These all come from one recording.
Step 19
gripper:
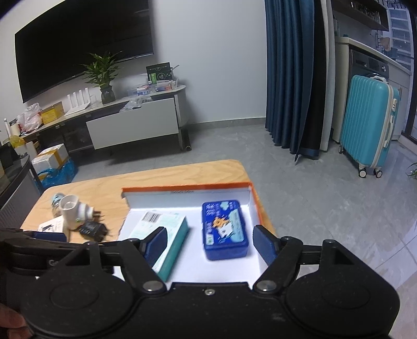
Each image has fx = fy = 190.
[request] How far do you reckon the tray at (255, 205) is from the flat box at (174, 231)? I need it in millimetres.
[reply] 118 millimeters
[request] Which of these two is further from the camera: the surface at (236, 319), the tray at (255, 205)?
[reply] the tray at (255, 205)
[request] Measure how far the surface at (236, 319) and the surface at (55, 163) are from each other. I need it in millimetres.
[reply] 1453 millimeters
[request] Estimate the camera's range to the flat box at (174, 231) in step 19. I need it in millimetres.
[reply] 253 millimeters
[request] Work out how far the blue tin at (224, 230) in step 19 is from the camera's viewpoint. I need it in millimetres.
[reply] 249 millimeters
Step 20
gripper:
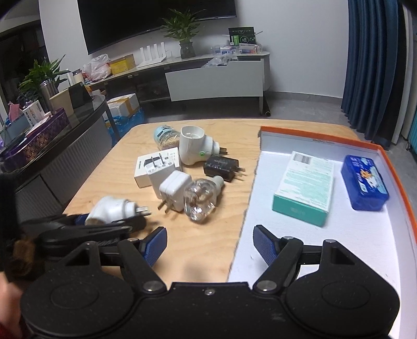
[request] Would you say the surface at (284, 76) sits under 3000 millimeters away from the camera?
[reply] yes
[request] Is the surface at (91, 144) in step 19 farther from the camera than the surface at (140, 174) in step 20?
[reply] yes
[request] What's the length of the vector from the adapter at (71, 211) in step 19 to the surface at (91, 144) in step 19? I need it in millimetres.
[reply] 1204 millimeters
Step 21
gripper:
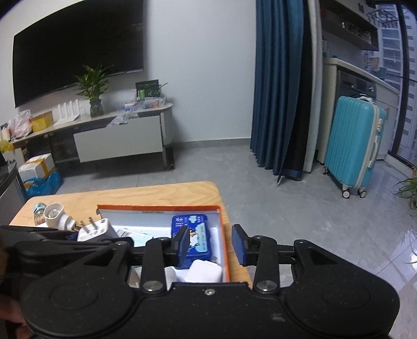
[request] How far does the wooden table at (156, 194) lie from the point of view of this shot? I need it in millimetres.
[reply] 429 millimeters
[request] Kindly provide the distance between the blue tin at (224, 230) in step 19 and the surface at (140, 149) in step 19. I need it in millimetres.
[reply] 1379 millimeters
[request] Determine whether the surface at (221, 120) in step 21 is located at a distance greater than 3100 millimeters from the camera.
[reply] no
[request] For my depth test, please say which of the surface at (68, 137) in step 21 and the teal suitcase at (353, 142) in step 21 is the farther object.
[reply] the surface at (68, 137) in step 21
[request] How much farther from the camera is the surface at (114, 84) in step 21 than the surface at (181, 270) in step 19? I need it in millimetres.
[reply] 1048 millimeters
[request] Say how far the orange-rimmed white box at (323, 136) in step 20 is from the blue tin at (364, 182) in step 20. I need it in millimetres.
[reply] 105 millimeters
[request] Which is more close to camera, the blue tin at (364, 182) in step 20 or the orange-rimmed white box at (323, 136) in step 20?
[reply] the blue tin
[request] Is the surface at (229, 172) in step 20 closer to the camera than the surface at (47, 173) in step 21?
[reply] yes
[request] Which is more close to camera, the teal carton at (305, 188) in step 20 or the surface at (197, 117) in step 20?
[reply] the teal carton at (305, 188) in step 20
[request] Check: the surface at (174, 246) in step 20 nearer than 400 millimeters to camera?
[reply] yes
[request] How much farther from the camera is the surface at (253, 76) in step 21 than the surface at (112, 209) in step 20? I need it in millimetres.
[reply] 1199 millimeters
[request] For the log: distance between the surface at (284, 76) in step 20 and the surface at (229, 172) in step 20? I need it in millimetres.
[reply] 1475 millimeters
